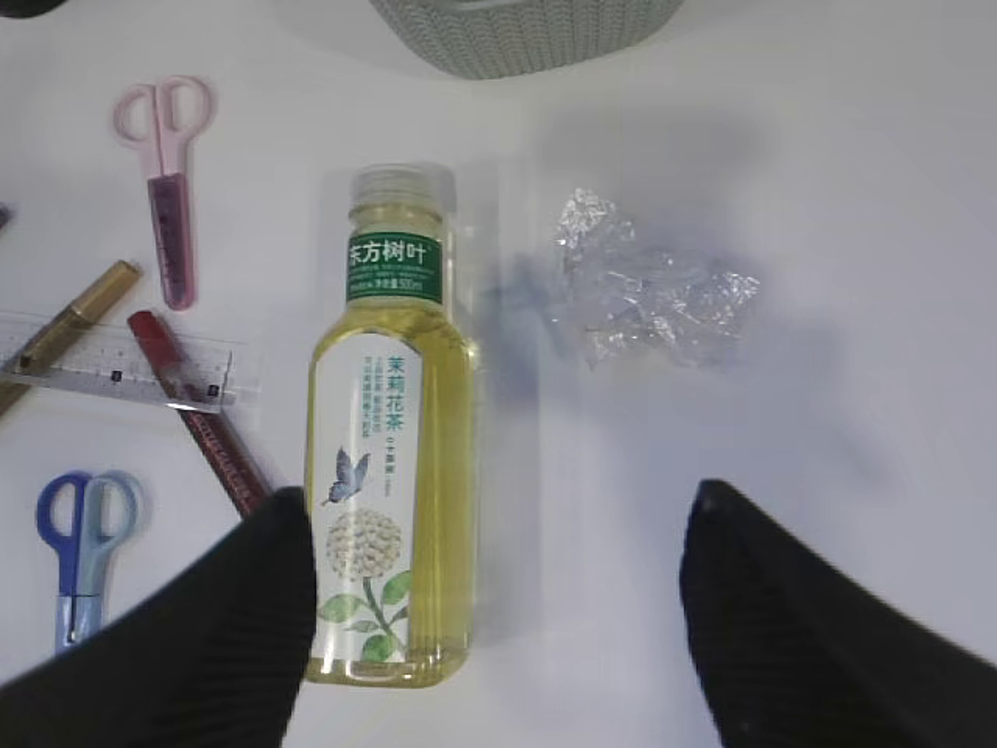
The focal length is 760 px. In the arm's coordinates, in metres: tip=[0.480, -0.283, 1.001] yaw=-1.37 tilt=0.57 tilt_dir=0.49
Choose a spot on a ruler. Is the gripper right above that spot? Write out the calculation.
Ruler: pixel (105, 365)
Where the gripper would land: (574, 459)
Gap right in the image ≈ -0.228 m
Gap up in the image ≈ 0.046 m
Image right, in the arm's axes = (cos(yaw), sin(yaw)) = (cos(-1.37), sin(-1.37)) = (0.199, -0.980)
Image up, in the arm's axes = (-sin(yaw), cos(yaw)) = (0.980, 0.199)
Move = gap right * image right + gap up * image up = -0.228 * (0.199, -0.980) + 0.046 * (0.980, 0.199) = (0.000, 0.233) m
New position = tip + move = (0.480, -0.283) + (0.000, 0.233) = (0.480, -0.050) m
Length of the move = sqrt(0.000^2 + 0.233^2) = 0.233 m
Lined up (within 0.02 m)? 0.233 >= 0.02, so no
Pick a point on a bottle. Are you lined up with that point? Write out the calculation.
Bottle: pixel (390, 482)
Where the gripper would land: (574, 459)
Gap right in the image ≈ -0.065 m
Gap up in the image ≈ -0.006 m
Image right, in the arm's axes = (cos(yaw), sin(yaw)) = (cos(-1.37), sin(-1.37)) = (0.199, -0.980)
Image up, in the arm's axes = (-sin(yaw), cos(yaw)) = (0.980, 0.199)
Move = gap right * image right + gap up * image up = -0.065 * (0.199, -0.980) + (-0.006) * (0.980, 0.199) = (-0.019, 0.063) m
New position = tip + move = (0.480, -0.283) + (-0.019, 0.063) = (0.461, -0.220) m
Length of the move = sqrt((-0.019)^2 + 0.063^2) = 0.066 m
Lined up (within 0.02 m)? 0.066 >= 0.02, so no
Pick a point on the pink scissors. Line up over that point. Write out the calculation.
Pink scissors: pixel (164, 144)
Where the gripper would land: (574, 459)
Gap right in the image ≈ -0.208 m
Gap up in the image ≈ 0.162 m
Image right, in the arm's axes = (cos(yaw), sin(yaw)) = (cos(-1.37), sin(-1.37)) = (0.199, -0.980)
Image up, in the arm's axes = (-sin(yaw), cos(yaw)) = (0.980, 0.199)
Move = gap right * image right + gap up * image up = -0.208 * (0.199, -0.980) + 0.162 * (0.980, 0.199) = (0.117, 0.236) m
New position = tip + move = (0.480, -0.283) + (0.117, 0.236) = (0.597, -0.047) m
Length of the move = sqrt(0.117^2 + 0.236^2) = 0.263 m
Lined up before moving (within 0.02 m)? 0.263 >= 0.02, so no
